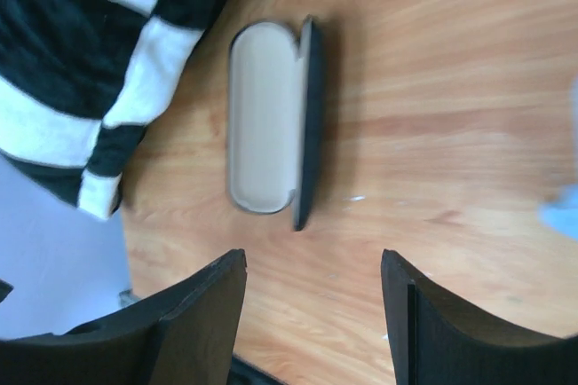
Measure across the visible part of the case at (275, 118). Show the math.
Real span ≈ 16.0 cm
Edge pixels: (273, 212), (278, 23)
Span in the image = √((278 − 273)² + (212 − 23)²) = 189 px
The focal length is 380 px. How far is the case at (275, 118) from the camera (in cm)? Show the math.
Distance from the camera = focal length × real span / span in the image = 380 × 16.0 / 189 = 32.2 cm
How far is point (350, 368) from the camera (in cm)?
34.3
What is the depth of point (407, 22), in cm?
25.4
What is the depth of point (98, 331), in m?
0.072
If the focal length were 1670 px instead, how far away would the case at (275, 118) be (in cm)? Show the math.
Distance from the camera = focal length × real span / span in the image = 1670 × 16.0 / 189 = 141.4 cm
